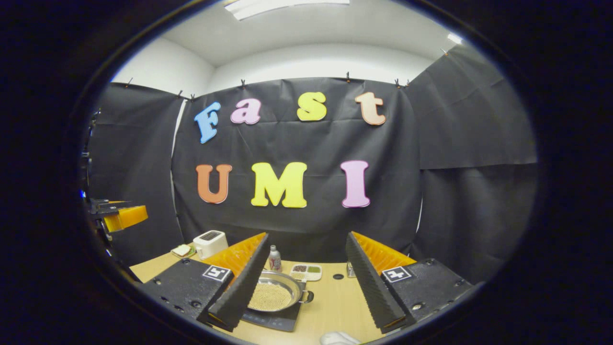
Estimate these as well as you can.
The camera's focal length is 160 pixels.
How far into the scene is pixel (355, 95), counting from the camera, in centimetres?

91.0 cm, roughly.

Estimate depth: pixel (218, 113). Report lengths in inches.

It's 40.2 in away.

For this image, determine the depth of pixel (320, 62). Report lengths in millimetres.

Around 1030 mm.

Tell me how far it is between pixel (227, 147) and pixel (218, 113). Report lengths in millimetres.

Roughly 408 mm in a straight line.

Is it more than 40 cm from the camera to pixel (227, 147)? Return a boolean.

true

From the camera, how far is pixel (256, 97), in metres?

The camera is 0.995 m from pixel (256, 97).

